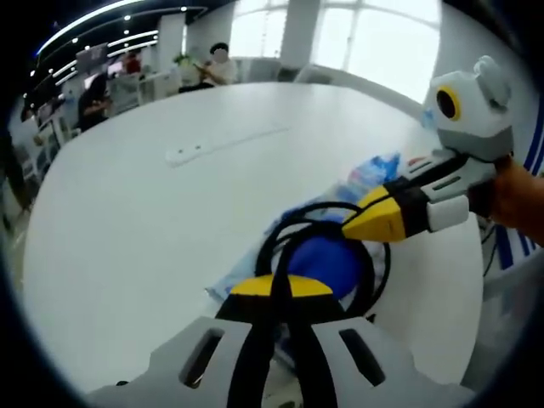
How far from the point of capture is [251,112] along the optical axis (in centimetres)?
46.6

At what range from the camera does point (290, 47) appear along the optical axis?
2137 millimetres

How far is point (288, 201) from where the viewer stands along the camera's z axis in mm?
231

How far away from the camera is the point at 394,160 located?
286 millimetres

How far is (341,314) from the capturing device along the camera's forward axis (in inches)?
2.56

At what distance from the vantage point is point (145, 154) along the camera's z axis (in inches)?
10.71

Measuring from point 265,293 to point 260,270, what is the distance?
0.137 ft

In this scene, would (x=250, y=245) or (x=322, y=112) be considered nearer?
(x=250, y=245)

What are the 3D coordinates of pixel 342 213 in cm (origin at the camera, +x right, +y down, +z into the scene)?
(7.8, 1.7, 21.1)

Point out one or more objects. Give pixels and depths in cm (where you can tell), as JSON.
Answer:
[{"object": "blue pouch", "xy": [327, 259], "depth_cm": 13.6}, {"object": "table", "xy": [127, 212], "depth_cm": 17.6}, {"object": "coiled black cable", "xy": [319, 221]}]

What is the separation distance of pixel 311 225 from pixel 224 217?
0.10 metres

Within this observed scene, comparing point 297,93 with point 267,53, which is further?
point 267,53

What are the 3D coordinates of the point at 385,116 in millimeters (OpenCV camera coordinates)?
(605, -476, 820)

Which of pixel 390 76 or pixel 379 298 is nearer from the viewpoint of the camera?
pixel 379 298

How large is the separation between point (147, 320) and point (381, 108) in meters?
1.44

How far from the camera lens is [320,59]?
1996mm

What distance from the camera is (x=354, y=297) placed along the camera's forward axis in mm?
139

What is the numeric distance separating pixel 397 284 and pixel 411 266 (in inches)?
1.61
